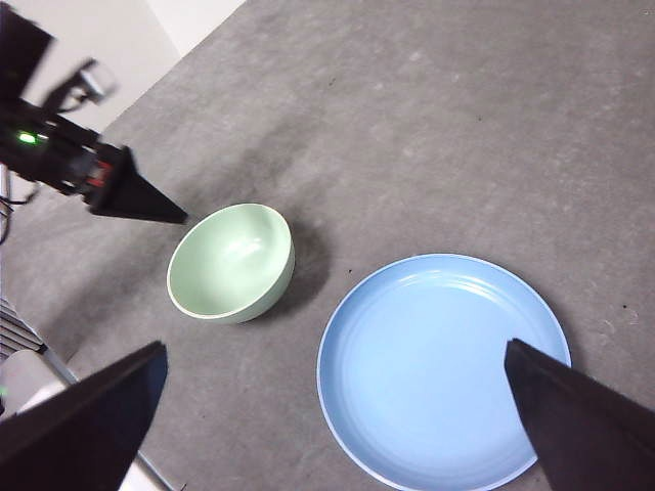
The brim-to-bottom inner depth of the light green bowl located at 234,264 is 0.048 meters.
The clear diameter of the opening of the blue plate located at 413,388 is 0.189 meters.
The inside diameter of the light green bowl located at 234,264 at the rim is 0.131 meters.
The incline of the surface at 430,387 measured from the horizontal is 2 degrees.
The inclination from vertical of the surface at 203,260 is 39 degrees.
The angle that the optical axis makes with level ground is 51 degrees.
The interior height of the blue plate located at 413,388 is 0.018 meters.
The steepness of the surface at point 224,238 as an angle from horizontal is 56 degrees.
